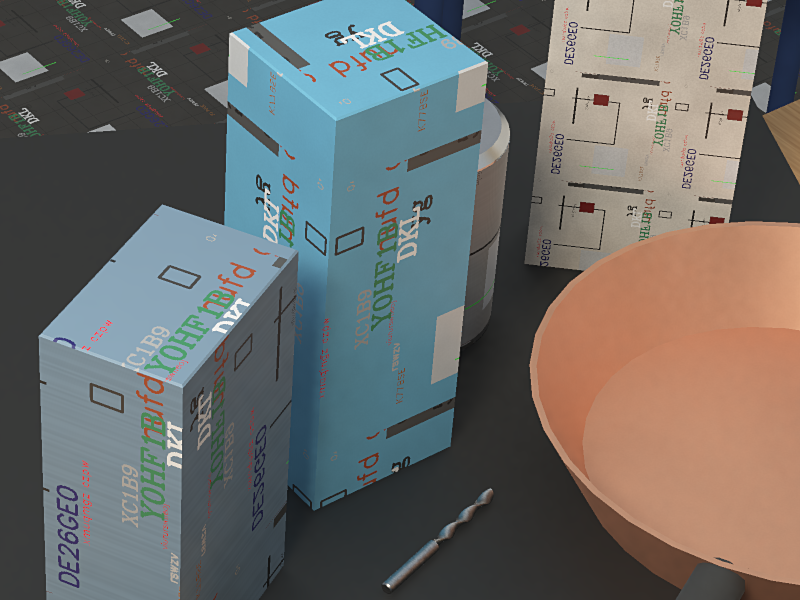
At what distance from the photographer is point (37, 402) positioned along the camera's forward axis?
1.167 metres

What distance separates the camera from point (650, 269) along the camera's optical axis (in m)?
1.213

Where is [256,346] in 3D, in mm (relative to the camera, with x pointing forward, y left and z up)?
(984, 53, -17)

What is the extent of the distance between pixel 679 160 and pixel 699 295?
0.063 m

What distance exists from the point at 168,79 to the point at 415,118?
2.014 m

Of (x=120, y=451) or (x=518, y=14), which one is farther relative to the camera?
(x=518, y=14)

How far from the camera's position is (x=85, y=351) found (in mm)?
941

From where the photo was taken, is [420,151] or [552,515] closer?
[420,151]

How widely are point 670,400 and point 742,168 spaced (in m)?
0.194

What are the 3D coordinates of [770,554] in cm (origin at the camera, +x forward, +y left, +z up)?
(111.5, -15.5, -10.7)

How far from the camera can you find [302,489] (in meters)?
1.125

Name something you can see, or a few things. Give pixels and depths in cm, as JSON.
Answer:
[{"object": "box", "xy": [363, 221], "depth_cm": 104.0}]

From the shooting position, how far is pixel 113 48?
305.7 centimetres

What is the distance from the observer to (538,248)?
1259 mm

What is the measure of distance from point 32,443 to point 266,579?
0.133 m

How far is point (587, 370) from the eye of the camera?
3.886 feet

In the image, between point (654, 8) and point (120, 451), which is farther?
point (654, 8)

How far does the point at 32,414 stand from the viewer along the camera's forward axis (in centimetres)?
116.1
